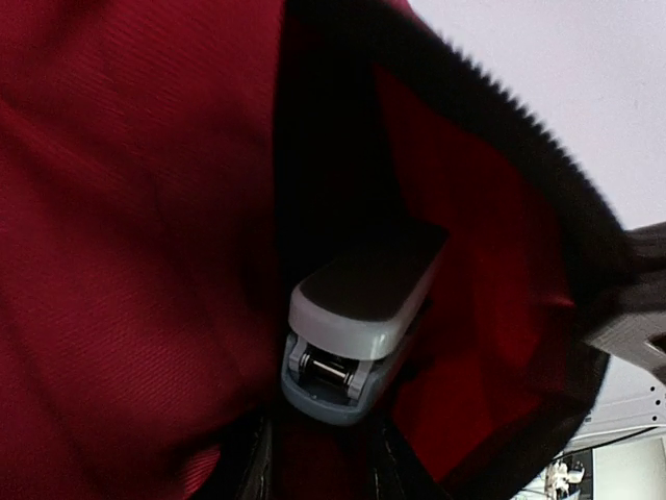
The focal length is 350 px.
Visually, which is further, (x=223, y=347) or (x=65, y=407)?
(x=223, y=347)

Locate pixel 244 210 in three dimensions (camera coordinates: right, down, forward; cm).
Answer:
(-1.8, -0.7, 7.9)

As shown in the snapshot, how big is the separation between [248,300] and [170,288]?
21 mm

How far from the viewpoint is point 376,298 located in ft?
0.286

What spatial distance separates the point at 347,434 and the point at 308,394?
0.058 feet

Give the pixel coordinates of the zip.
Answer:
[510, 125]

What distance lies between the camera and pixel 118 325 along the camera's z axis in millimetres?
58

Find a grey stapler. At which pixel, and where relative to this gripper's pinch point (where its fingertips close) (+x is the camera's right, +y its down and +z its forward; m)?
(354, 328), offset (0.006, -0.033, -0.016)

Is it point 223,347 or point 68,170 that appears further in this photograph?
point 223,347

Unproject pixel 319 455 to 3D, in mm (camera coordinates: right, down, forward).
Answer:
(-1, 58, 85)

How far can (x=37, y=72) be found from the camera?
0.144ft

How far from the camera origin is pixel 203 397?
0.230ft

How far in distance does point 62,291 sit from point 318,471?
3.00 inches

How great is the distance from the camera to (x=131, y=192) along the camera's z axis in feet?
0.202

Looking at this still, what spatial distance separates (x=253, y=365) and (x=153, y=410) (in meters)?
0.029

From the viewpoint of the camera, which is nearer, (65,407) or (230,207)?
(65,407)

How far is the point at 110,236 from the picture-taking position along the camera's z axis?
2.29 inches

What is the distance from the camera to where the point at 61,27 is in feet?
0.136

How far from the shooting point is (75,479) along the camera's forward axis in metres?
0.048
